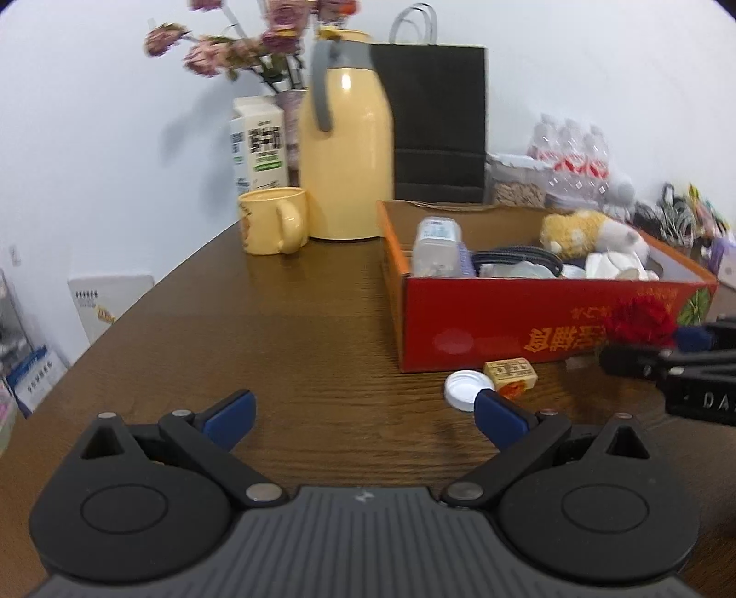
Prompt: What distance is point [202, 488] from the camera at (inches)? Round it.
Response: 2

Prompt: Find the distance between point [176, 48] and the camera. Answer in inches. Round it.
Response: 21

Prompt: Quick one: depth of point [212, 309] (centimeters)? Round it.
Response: 31

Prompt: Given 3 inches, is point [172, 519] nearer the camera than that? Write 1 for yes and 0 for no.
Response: 1

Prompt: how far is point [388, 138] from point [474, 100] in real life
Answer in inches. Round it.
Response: 7

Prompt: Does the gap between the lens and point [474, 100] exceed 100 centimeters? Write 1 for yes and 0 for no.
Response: 0

